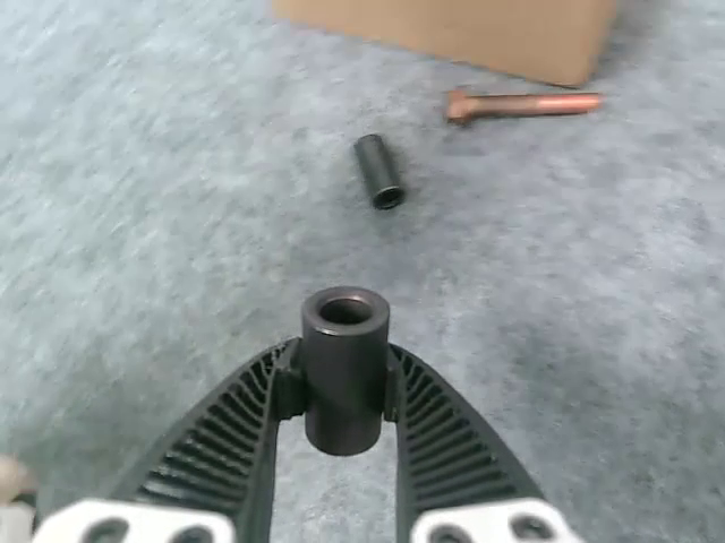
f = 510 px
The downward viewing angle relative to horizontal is 67 deg.
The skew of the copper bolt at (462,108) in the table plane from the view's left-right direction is 4 deg.
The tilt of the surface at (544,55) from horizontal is 89 deg.
